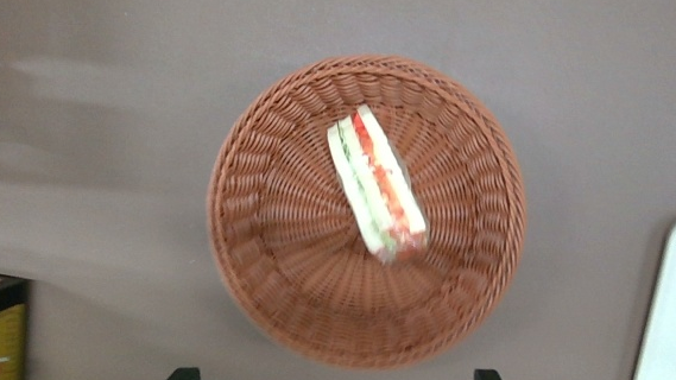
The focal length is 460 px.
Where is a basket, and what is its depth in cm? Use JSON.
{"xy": [264, 234], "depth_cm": 47.4}
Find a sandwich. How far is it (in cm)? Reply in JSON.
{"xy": [376, 184], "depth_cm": 37.3}
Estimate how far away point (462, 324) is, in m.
0.439
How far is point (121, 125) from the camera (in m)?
0.468
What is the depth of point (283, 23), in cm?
45.1
